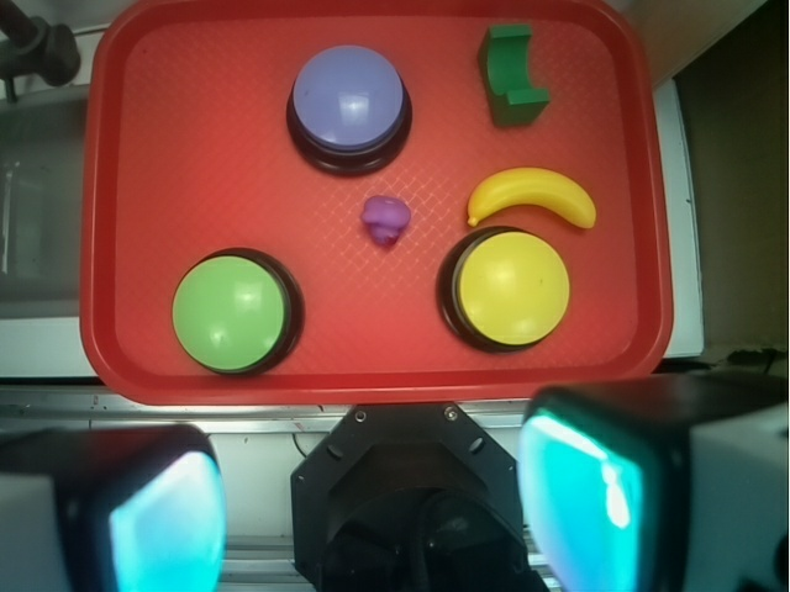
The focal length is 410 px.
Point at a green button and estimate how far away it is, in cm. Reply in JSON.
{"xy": [228, 313], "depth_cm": 24.4}
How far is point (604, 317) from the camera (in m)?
0.288
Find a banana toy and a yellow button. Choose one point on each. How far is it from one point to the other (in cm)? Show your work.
Banana toy: at (535, 195), depth ≈ 26.8 cm
Yellow button: at (514, 287), depth ≈ 25.1 cm
Gap in the image plane ≈ 6.6 cm
Depth gap = 26.8 − 25.1 = 1.7 cm
Straight-line distance = √(gap in the image plane² + depth gap²) = √(6.6² + 1.7²) = 6.8 cm
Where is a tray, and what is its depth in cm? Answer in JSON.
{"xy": [124, 186], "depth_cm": 28.0}
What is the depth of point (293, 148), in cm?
28.8
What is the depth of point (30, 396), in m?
0.274
